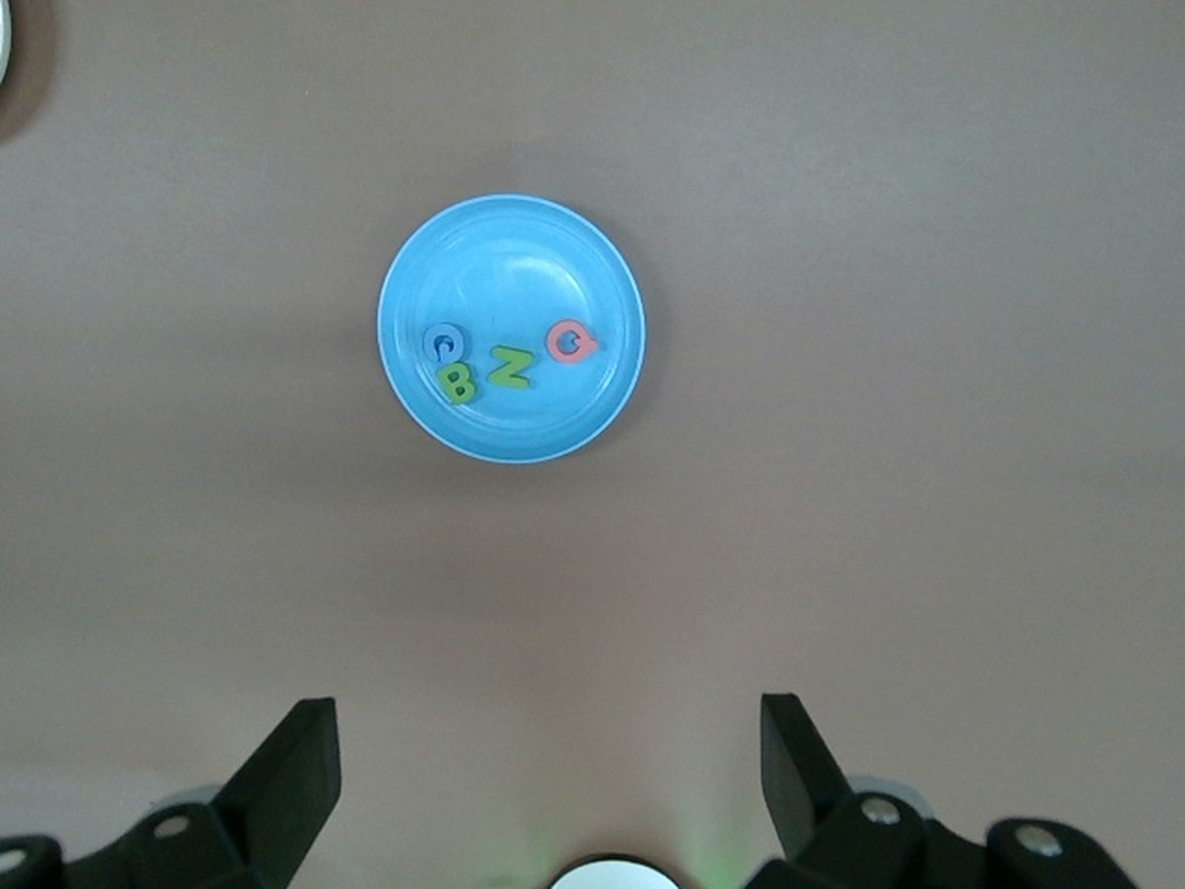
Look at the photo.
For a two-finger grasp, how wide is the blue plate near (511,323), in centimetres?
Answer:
Just about 19.6 cm.
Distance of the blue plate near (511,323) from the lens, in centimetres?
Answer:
About 54.6 cm.
